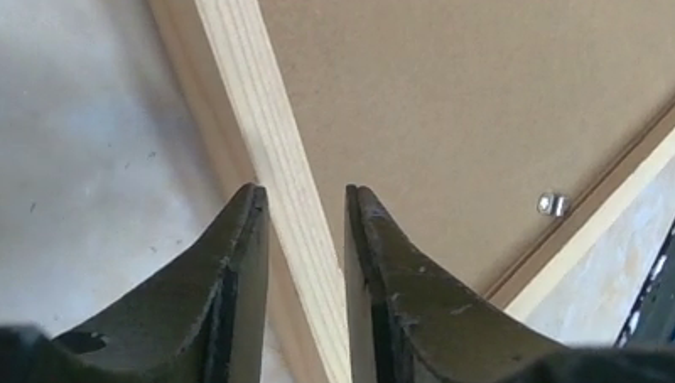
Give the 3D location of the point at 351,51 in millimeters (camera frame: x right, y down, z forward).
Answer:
(4, -37, 190)

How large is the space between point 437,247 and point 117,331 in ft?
0.57

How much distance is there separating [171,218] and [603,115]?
7.60 inches

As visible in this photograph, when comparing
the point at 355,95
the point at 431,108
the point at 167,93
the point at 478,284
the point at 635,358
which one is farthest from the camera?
the point at 478,284

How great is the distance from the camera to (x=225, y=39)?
149mm

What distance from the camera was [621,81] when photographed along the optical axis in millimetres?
299

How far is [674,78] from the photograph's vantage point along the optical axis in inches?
13.20

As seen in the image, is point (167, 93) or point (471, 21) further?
point (471, 21)

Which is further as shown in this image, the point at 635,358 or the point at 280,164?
the point at 280,164

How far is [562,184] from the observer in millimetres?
288

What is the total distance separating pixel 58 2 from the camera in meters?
0.14

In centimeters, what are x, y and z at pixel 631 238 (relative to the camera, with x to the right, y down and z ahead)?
(14.4, 2.2, 36.7)

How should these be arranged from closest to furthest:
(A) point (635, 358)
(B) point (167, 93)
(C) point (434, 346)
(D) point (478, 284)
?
(A) point (635, 358) → (C) point (434, 346) → (B) point (167, 93) → (D) point (478, 284)

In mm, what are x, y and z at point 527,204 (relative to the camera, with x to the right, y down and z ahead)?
(69, 4, 273)

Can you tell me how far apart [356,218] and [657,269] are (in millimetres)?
316

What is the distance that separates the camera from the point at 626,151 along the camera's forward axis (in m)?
0.32

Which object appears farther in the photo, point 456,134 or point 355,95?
point 456,134

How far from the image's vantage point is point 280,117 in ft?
0.54

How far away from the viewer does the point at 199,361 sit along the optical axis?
0.241 ft

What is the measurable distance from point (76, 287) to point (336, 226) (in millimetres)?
72

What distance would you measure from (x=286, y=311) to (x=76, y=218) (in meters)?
0.06

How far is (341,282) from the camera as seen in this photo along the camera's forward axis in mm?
195
